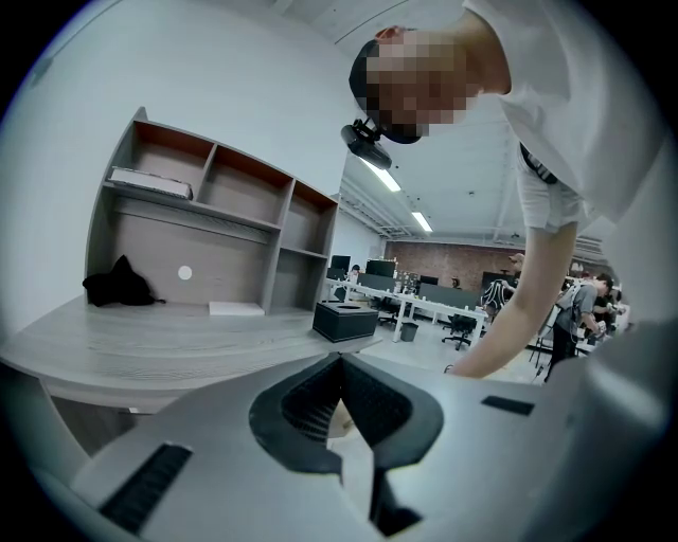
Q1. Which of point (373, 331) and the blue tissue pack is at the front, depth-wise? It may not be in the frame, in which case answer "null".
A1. null

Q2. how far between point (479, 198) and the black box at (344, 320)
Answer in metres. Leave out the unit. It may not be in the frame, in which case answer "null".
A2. 3.70

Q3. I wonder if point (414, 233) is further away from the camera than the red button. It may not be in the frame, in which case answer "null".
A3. null

